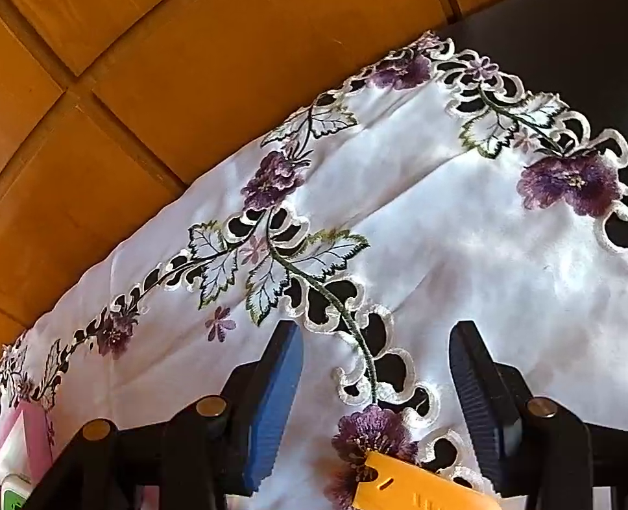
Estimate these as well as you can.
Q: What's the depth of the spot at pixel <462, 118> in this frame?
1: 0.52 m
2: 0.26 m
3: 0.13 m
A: 2
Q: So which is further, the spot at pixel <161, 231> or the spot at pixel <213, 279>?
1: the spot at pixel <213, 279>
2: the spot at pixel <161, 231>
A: 2
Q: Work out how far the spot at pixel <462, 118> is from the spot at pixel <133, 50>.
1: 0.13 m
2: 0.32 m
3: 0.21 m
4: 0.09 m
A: 2
